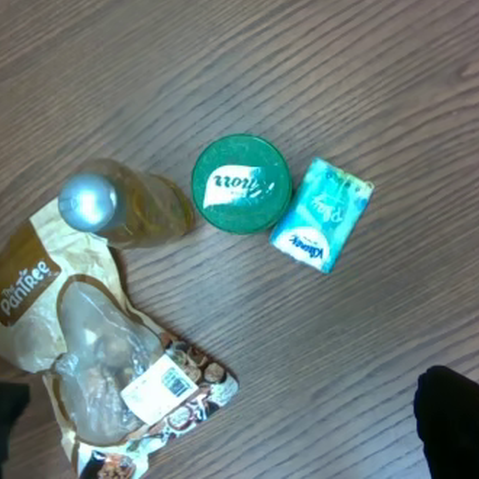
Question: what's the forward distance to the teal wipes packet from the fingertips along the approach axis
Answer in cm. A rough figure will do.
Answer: 24 cm

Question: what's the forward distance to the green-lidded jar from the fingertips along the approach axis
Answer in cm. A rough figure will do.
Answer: 21 cm

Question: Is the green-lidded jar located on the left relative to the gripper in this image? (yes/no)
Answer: no

